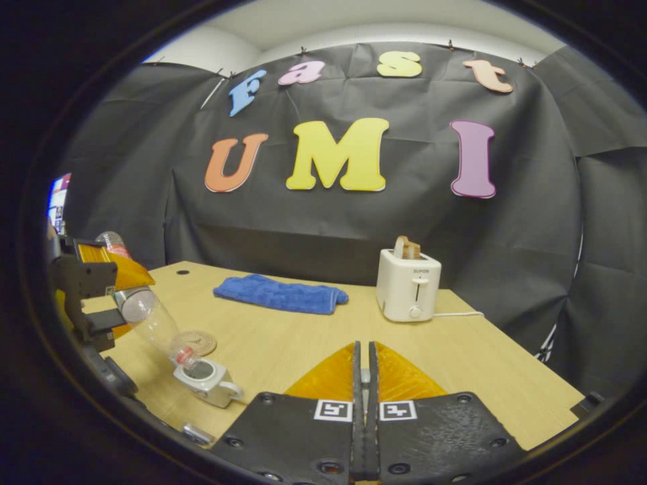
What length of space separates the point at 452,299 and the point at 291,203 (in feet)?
2.10

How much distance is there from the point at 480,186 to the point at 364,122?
44.6 centimetres

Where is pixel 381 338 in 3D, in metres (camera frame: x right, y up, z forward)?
(0.109, -0.212, 0.387)

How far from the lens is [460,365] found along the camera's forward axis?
0.867ft

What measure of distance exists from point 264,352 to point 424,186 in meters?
0.63

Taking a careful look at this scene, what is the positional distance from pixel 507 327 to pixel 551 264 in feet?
0.98

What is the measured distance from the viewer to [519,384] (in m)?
0.17

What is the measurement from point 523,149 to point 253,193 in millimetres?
982

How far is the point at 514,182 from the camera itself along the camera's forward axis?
47.4 cm

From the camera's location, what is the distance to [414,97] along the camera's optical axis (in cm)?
58.6

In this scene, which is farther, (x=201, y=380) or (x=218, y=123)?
(x=218, y=123)

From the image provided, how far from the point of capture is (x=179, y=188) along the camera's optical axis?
2.998 ft

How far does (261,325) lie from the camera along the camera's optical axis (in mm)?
434

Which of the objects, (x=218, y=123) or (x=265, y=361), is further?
(x=218, y=123)

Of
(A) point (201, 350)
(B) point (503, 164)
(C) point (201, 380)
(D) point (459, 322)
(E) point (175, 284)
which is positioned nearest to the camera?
(C) point (201, 380)

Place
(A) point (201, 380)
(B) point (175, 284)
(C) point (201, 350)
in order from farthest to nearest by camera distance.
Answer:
(B) point (175, 284), (C) point (201, 350), (A) point (201, 380)

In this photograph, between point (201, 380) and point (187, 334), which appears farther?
point (187, 334)

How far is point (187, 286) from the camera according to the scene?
24.48 inches

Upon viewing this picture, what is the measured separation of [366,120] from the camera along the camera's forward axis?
0.65 meters

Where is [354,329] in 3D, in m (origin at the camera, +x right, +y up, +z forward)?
(0.062, -0.207, 0.435)

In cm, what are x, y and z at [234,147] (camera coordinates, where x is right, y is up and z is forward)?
(-41.0, 47.8, 84.9)

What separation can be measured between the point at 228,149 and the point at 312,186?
48.4 cm

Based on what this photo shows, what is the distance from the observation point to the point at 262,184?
806 mm
